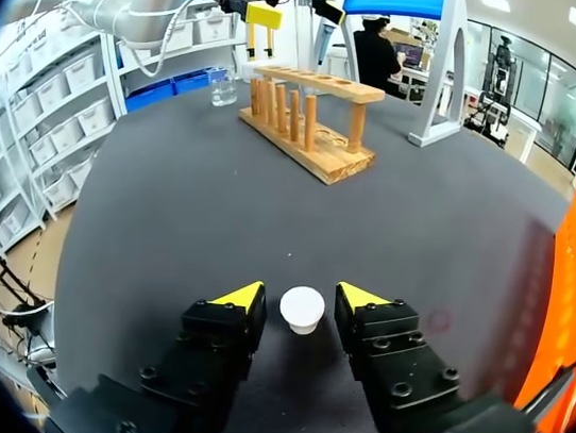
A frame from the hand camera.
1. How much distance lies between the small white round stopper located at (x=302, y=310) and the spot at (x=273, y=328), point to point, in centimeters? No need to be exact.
I get 3 centimeters.
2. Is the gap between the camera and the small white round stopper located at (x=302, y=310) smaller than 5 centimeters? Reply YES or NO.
NO
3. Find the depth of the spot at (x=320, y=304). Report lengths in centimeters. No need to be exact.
Roughly 10 centimeters.
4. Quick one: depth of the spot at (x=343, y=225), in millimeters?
Around 173 millimeters.
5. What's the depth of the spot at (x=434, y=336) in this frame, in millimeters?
Maybe 100 millimeters.
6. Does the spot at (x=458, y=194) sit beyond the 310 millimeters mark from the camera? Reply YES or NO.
NO
